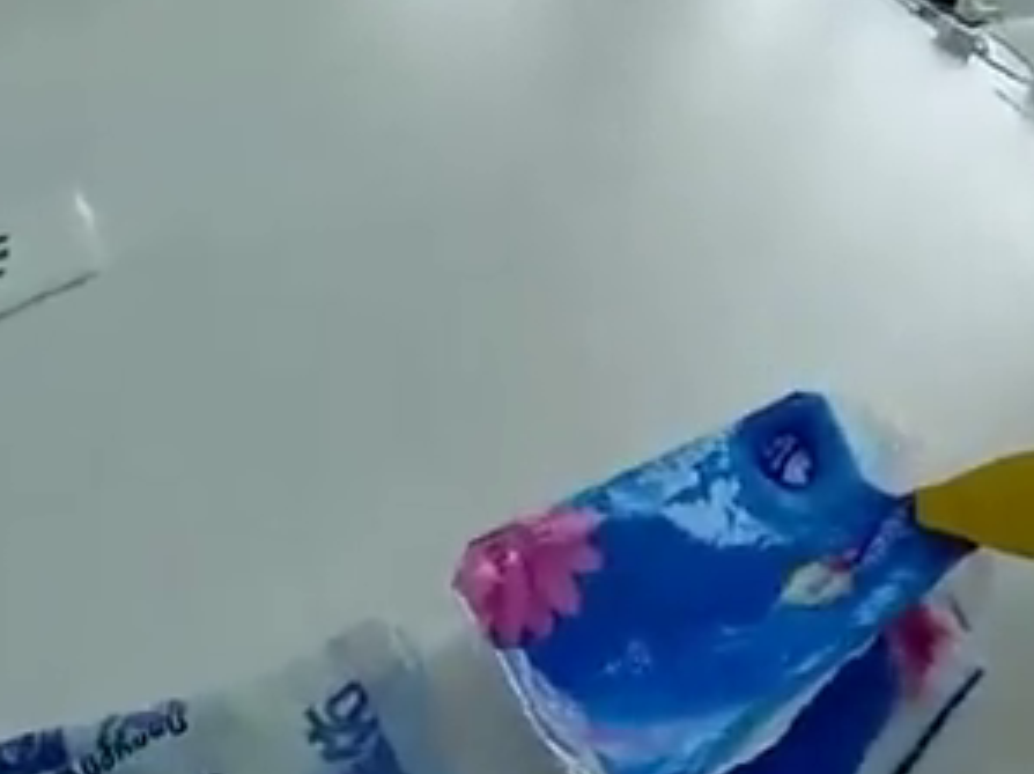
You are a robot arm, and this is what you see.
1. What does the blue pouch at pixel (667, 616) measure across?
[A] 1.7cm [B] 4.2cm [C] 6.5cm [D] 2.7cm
C
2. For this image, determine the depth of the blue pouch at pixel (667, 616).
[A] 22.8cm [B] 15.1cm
B
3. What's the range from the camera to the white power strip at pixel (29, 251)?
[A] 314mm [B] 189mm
B
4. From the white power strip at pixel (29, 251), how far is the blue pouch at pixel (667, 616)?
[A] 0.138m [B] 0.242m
B
